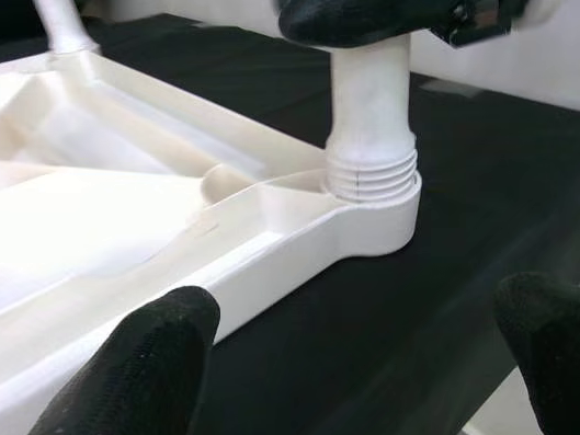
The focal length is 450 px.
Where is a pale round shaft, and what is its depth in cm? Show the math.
Pixel: (371, 149)
Endpoints: (366, 47), (373, 201)
Apparent size = sqrt((373 - 366)^2 + (201 - 47)^2) = 154 px
True size: about 7.4 cm
Depth = focal length * true size / apparent size = 450 * 7.4 / 154 = 21.6 cm
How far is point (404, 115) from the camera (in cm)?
21.1
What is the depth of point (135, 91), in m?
0.413
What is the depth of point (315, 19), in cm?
16.6
